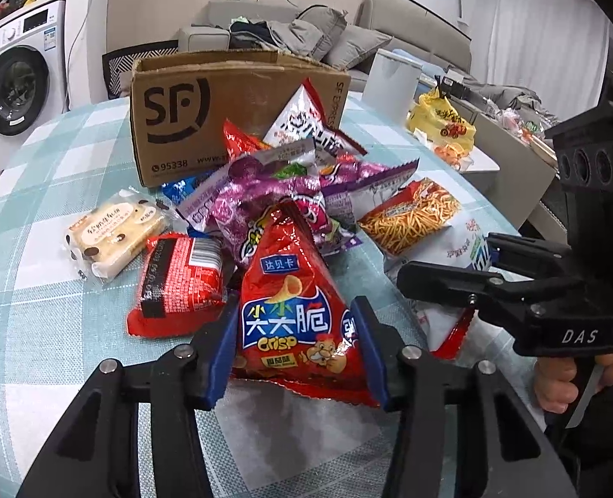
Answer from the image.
Euclidean distance the surface at (228, 454) to the white-red bag at (305, 126): 281 mm
open SF cardboard box position in the image: (202, 109)
